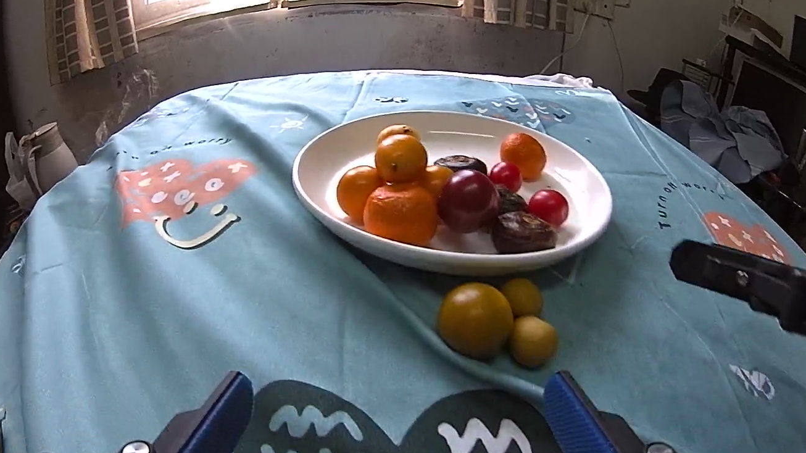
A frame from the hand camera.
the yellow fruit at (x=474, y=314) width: 3.7 cm
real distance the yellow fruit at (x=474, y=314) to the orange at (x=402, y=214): 7.7 cm
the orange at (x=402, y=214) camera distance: 22.1 cm
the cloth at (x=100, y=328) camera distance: 18.4 cm
